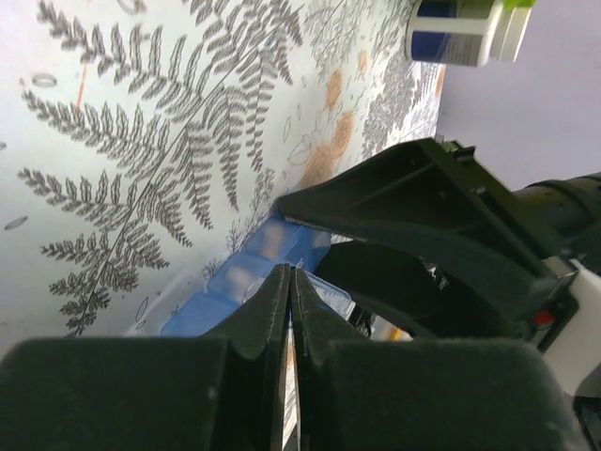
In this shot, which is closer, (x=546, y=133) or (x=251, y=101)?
(x=251, y=101)

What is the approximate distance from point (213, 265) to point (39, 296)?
2.92 inches

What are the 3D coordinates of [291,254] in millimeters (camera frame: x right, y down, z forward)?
(-1, 12, 179)

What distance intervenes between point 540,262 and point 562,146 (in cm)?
54.8

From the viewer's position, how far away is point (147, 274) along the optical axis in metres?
0.132

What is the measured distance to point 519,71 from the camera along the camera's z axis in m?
0.504

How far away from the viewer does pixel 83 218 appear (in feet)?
0.340

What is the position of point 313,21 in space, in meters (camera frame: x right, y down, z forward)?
(0.010, -0.102, 0.179)

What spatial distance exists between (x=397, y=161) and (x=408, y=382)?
0.560ft

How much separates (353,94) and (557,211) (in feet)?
0.465

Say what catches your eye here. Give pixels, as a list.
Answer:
- green cap [518,3]

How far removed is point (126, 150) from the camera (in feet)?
0.360

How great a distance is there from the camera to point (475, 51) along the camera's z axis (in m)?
0.292

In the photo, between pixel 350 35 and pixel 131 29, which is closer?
pixel 131 29

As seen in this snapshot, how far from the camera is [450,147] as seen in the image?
184 mm

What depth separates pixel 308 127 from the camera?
206 mm

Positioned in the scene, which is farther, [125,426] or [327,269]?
[327,269]

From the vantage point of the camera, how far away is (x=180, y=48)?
0.381 feet
